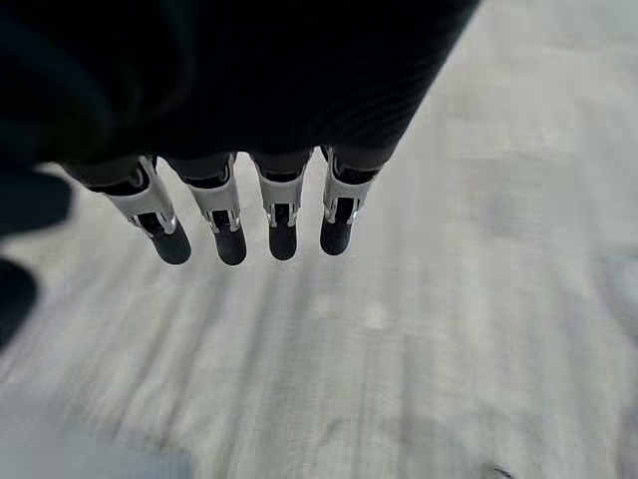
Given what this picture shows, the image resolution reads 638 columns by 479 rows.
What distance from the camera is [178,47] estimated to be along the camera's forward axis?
0.128 feet

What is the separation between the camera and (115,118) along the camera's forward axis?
0.04 meters

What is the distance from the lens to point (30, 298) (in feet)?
0.67

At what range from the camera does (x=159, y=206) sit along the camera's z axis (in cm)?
10.7

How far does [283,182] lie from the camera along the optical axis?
0.13m

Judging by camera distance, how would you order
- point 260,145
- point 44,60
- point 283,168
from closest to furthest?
point 44,60, point 260,145, point 283,168

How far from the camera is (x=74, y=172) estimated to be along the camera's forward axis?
0.06 m

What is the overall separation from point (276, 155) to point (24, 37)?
3.8 centimetres

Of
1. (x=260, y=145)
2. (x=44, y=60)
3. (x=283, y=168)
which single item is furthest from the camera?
(x=283, y=168)

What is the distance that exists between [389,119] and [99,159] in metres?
0.05

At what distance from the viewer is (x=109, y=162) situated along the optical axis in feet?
0.20

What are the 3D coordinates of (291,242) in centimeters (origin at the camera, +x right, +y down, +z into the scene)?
(-0.7, -0.7, 18.3)

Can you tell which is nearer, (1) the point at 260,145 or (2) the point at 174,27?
(2) the point at 174,27

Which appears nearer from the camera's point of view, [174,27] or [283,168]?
[174,27]

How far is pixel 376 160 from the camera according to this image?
0.08 meters

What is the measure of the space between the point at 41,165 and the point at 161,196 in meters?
0.05

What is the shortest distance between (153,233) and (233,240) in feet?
0.14

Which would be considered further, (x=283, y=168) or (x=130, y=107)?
(x=283, y=168)

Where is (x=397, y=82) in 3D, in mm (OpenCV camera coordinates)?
(15, -28, 51)

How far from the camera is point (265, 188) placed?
5.32 inches

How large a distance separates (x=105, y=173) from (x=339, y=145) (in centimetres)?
5.1

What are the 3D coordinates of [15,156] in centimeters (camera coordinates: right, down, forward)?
(-4.5, -1.5, 4.9)
